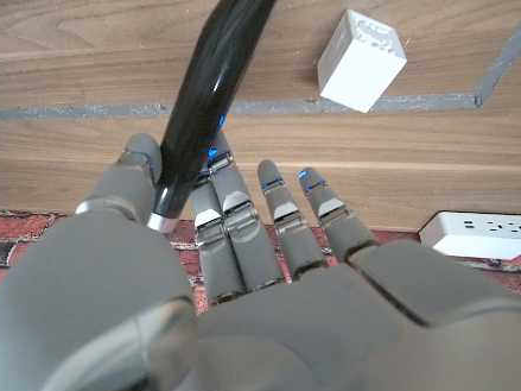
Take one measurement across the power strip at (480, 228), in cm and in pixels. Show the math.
Physical size: about 7.7 cm
Edge pixels: (479, 258), (481, 212)
Size in the image = sqrt((481 - 479)^2 + (258 - 212)^2) = 46 px
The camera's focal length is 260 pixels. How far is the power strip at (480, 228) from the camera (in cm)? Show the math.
Distance = focal length * physical size / size in the image = 260 * 7.7 / 46 = 43.5 cm
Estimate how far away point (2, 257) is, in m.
0.616
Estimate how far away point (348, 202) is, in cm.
47.6
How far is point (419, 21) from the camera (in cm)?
25.2
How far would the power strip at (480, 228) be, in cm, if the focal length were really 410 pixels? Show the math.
Distance = focal length * physical size / size in the image = 410 * 7.7 / 46 = 68.6 cm
